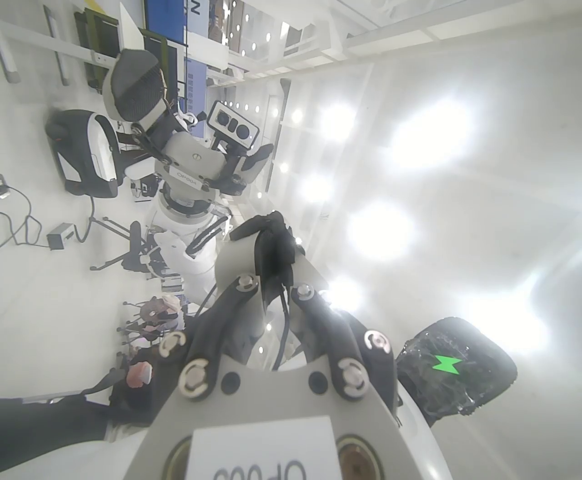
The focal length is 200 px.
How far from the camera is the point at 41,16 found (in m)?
1.442

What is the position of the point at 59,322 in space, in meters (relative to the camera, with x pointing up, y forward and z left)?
(-0.694, 1.687, 1.835)

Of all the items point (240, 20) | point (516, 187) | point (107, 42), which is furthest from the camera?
point (240, 20)

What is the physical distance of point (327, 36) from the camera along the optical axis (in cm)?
623.6

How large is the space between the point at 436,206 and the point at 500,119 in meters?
1.905

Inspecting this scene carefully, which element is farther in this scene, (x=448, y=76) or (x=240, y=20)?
(x=240, y=20)

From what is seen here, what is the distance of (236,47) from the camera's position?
7.226 m

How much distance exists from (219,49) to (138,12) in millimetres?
2857

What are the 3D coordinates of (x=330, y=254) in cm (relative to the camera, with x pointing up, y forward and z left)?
(-49.9, 621.8, -155.0)

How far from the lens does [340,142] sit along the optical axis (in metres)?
6.330

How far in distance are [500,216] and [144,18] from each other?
8.809 meters

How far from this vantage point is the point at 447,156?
14.984ft

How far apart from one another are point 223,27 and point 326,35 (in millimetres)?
3439

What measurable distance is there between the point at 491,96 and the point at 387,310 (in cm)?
509.6

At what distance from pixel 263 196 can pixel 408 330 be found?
6188mm

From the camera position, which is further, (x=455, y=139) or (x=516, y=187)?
(x=455, y=139)

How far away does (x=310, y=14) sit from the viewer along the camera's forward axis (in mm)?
5803

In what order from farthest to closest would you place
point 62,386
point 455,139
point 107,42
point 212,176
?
1. point 455,139
2. point 107,42
3. point 62,386
4. point 212,176

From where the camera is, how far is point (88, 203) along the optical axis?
2080 mm

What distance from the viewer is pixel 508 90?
397.7cm

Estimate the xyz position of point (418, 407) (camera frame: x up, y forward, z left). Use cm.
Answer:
(-34.9, 41.9, -28.7)

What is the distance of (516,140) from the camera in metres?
3.759

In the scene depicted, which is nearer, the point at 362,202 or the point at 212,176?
the point at 212,176
